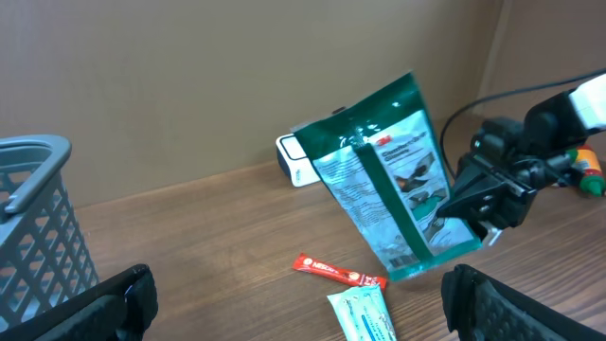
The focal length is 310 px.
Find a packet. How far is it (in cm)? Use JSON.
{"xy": [369, 146], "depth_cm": 30.0}
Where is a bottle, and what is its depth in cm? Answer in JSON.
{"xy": [592, 185], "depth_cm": 66.0}
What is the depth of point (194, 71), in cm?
66.1
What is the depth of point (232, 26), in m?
0.648
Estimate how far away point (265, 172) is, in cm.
79.6
